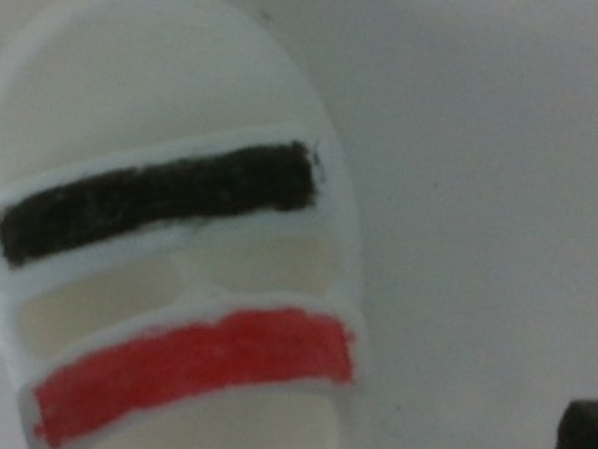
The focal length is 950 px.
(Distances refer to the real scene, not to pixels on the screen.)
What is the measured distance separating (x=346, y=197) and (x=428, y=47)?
0.03 meters

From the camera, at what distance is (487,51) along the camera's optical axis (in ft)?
0.55

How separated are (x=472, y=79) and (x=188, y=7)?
0.05 m

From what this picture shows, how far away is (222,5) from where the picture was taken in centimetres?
15.8

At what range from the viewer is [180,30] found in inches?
5.74

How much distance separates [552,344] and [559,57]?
52 millimetres

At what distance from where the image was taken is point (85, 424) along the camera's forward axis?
0.12 meters

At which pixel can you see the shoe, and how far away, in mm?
(171, 329), 123 mm

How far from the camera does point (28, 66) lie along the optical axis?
0.15 m

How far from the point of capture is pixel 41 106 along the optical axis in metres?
0.14

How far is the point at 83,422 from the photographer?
0.12m

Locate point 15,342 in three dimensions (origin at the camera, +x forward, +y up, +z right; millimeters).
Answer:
(130, -16, -39)

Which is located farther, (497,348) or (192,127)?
(497,348)

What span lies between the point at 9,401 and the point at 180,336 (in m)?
0.06

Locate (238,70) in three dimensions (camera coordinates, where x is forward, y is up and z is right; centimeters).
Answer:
(14.5, 2.4, -0.9)

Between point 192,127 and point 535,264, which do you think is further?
point 535,264

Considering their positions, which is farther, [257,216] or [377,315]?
[377,315]

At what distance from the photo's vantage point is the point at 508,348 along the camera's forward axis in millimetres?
180
